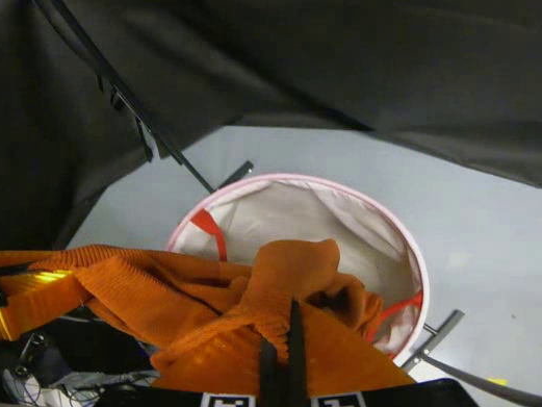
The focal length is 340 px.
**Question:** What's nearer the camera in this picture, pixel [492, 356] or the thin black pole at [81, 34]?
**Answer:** thin black pole at [81, 34]

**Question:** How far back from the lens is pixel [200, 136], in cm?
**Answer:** 113.6

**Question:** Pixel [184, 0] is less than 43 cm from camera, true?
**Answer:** No.

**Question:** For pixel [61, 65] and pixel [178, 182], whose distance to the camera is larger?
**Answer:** pixel [178, 182]

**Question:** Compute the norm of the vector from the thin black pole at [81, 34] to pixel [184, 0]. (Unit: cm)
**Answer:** 26.8

